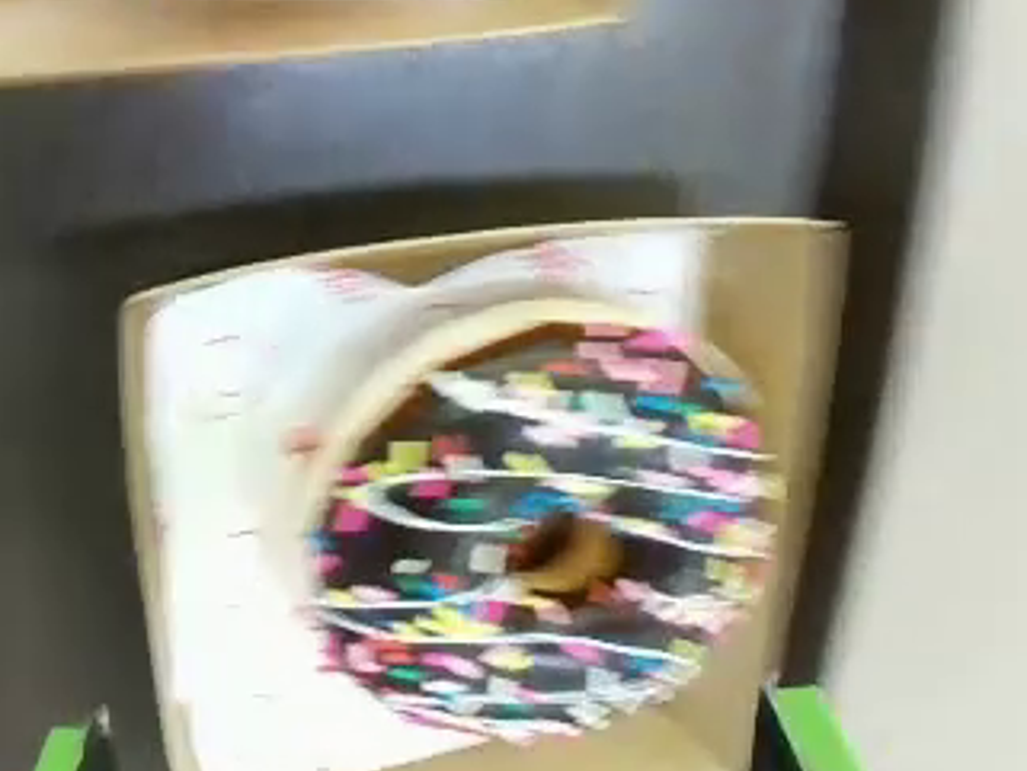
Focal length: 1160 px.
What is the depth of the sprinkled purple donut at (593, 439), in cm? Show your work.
Real span ≈ 9.5 cm
Edge pixels: (320, 602), (773, 462)
Apparent span = sqrt((773 - 320)^2 + (602 - 462)^2) = 474 px
Depth = focal length * real span / apparent span = 1160 * 9.5 / 474 = 23.2 cm
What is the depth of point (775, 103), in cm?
24.9
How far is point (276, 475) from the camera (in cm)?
23.9
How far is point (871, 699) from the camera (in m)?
0.343
